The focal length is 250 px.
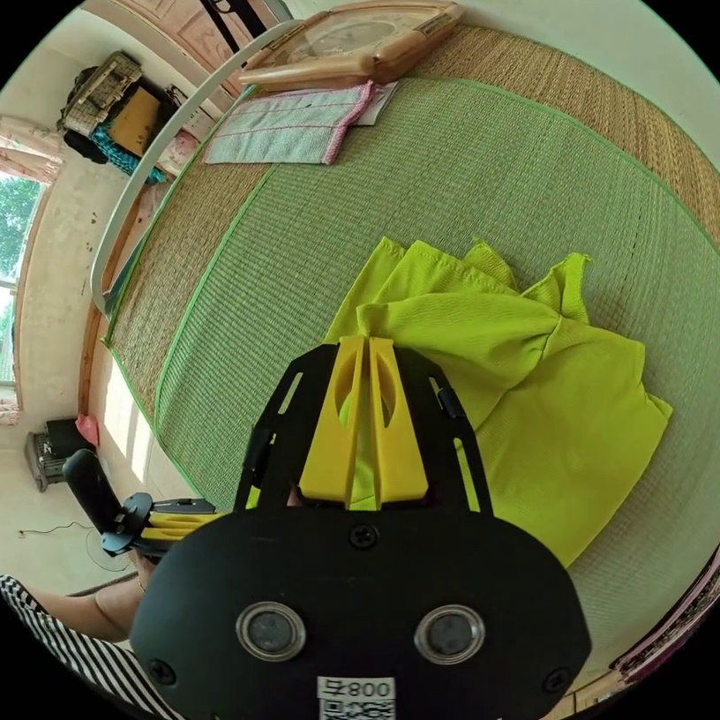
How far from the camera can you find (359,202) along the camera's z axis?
23.4 centimetres

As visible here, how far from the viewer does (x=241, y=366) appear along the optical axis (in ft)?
0.908

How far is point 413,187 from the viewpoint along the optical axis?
0.709 ft

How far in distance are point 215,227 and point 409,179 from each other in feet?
0.942

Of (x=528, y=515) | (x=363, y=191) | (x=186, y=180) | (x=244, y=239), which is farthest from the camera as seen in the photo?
(x=186, y=180)

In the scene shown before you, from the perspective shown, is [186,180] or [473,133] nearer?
[473,133]

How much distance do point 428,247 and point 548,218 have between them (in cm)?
13.8

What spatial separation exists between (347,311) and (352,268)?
46mm

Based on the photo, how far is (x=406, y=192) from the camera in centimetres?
21.8

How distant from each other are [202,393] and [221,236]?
0.740 feet

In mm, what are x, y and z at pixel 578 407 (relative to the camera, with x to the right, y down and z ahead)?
(189, 44, 162)

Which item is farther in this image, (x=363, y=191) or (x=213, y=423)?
(x=213, y=423)

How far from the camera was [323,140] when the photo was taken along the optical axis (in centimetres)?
23.5

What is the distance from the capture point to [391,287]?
0.206 m

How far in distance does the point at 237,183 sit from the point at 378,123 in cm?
22.9

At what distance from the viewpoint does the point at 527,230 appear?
0.597ft

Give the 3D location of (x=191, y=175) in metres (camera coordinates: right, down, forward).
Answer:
(-0.344, -0.364, 0.338)

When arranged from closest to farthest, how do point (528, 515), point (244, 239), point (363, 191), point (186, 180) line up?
point (528, 515), point (363, 191), point (244, 239), point (186, 180)

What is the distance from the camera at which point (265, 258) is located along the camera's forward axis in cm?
26.9

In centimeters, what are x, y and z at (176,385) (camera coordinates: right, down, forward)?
(-27.3, 4.1, 30.9)

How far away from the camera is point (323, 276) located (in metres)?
0.246

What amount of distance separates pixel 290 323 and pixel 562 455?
29.8cm

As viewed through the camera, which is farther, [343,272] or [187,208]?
[187,208]
